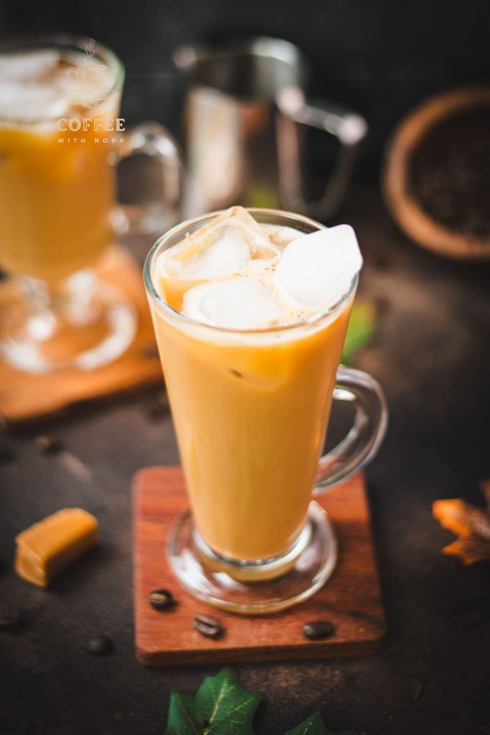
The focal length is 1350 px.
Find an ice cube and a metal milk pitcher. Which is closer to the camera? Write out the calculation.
Ice cube: at (219, 247), depth ≈ 49.2 cm
Metal milk pitcher: at (258, 129), depth ≈ 72.4 cm
Comparison: 49.2 < 72.4
Closer: ice cube
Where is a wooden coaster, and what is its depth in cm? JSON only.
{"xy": [252, 632], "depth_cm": 52.0}
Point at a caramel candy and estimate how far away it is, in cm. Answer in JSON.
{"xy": [54, 544], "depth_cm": 54.4}
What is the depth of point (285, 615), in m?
0.528
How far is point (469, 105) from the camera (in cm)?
74.2
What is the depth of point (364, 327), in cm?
68.5
